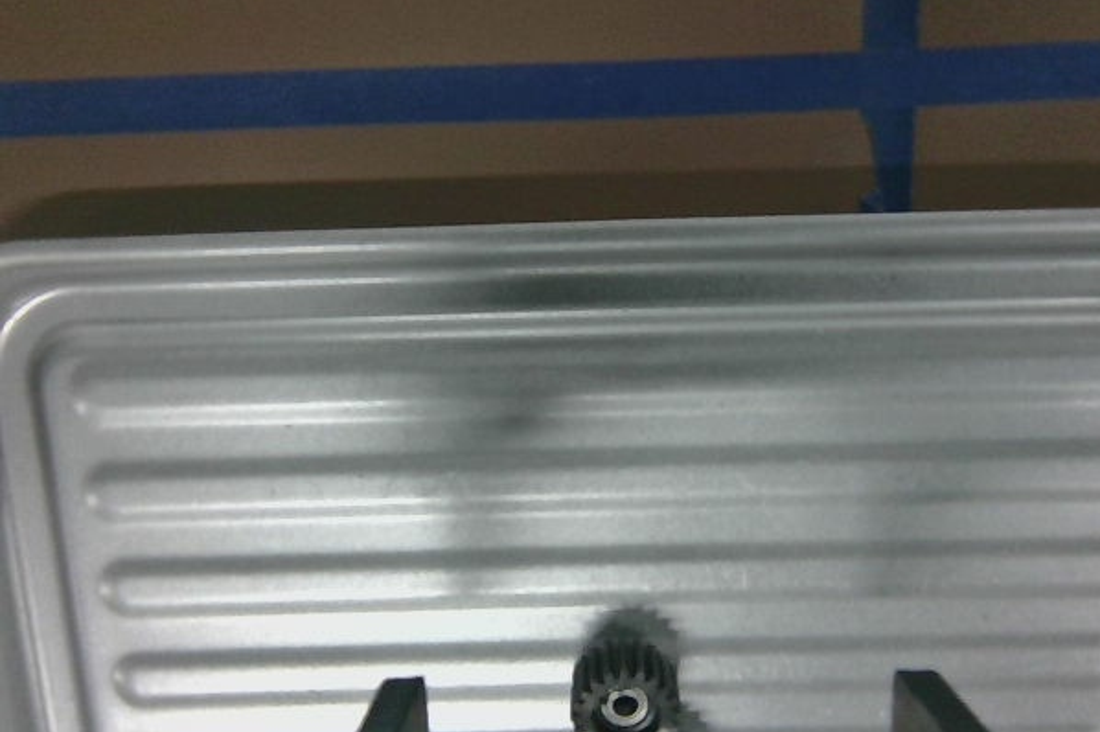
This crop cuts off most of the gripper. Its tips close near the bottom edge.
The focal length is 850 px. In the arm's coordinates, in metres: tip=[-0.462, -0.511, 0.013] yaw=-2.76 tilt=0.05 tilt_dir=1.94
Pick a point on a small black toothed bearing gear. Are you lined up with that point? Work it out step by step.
Small black toothed bearing gear: pixel (622, 681)
Going straight down, the gripper lands at: (655, 696)
Offset right in the picture ≈ -0.006 m
Offset up in the picture ≈ 0.004 m
Picture right, in the arm's axes = (cos(yaw), sin(yaw)) = (cos(-2.76), sin(-2.76)) = (-0.928, -0.372)
Picture up, in the arm's axes = (-sin(yaw), cos(yaw)) = (0.372, -0.928)
Move = offset right · picture right + offset up · picture up = -0.006 · (-0.928, -0.372) + 0.004 · (0.372, -0.928) = (0.007, -0.001) m
Target = tip + move = (-0.462, -0.511) + (0.007, -0.001) = (-0.455, -0.512) m
Distance to move = √(0.007² + (-0.001)²) = 0.007 m
Lined up (within 0.02 m)? 0.007 < 0.02, so yes
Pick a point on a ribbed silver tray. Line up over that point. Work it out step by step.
Ribbed silver tray: pixel (317, 464)
Going straight down, the gripper lands at: (655, 696)
Offset right in the picture ≈ -0.065 m
Offset up in the picture ≈ 0.045 m
Picture right, in the arm's axes = (cos(yaw), sin(yaw)) = (cos(-2.76), sin(-2.76)) = (-0.928, -0.372)
Picture up, in the arm's axes = (-sin(yaw), cos(yaw)) = (0.372, -0.928)
Move = offset right · picture right + offset up · picture up = -0.065 · (-0.928, -0.372) + 0.045 · (0.372, -0.928) = (0.077, -0.018) m
Target = tip + move = (-0.462, -0.511) + (0.077, -0.018) = (-0.385, -0.529) m
Distance to move = √(0.077² + (-0.018)²) = 0.079 m
Lined up before the move (within 0.02 m)? 0.079 ≥ 0.02, so no
